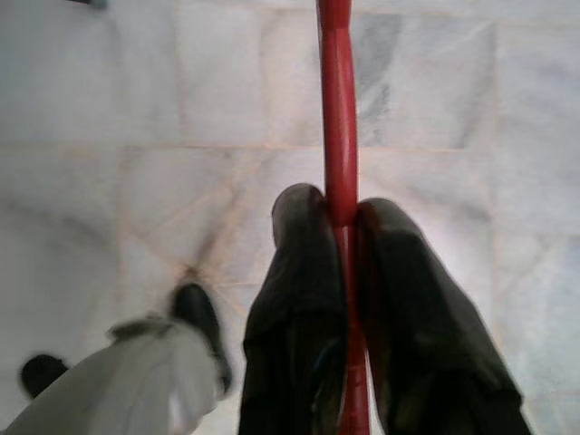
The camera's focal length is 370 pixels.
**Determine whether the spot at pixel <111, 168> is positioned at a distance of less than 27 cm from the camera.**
nope

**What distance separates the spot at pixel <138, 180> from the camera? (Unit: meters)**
I'd estimate 0.624 m.

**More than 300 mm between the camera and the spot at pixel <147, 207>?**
yep

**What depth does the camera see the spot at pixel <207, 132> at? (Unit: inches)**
About 25.0 in from the camera.

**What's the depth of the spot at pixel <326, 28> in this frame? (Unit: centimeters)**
About 8.7 cm.

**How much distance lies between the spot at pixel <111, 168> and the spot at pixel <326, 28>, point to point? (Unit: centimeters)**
Around 62.2 cm.

